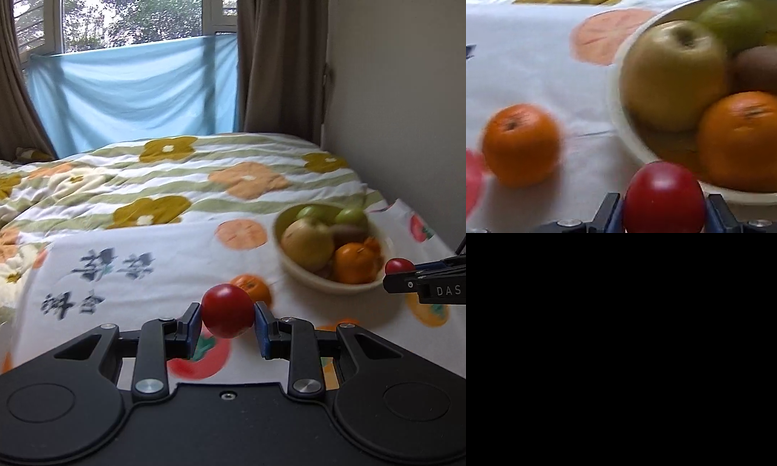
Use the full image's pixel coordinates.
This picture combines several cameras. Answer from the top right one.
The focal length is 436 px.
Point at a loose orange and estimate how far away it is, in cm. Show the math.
Position in the image: (521, 144)
Edge pixels: (509, 106), (535, 185)
Size in the image = √((535 - 509)² + (185 - 106)²) = 83 px
Actual size ≈ 5.6 cm
Distance = focal length × actual size / size in the image = 436 × 5.6 / 83 = 29.4 cm
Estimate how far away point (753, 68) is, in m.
0.283
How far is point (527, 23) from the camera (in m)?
0.430
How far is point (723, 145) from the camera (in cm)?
24.7
